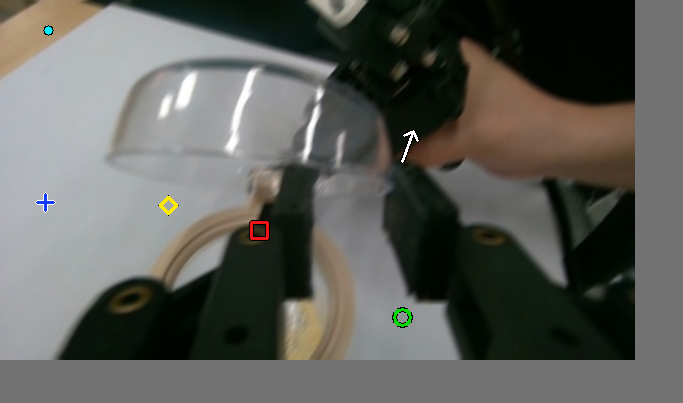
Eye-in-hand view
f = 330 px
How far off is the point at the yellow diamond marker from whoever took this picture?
0.239 m
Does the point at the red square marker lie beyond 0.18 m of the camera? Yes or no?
no
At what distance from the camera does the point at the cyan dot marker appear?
0.361 m
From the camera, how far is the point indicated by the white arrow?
0.165 m
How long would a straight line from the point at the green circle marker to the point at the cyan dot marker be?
0.464 m
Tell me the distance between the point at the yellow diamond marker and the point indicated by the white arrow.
0.181 m
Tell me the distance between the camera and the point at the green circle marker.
0.219 m
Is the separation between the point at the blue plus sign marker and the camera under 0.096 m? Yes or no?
no
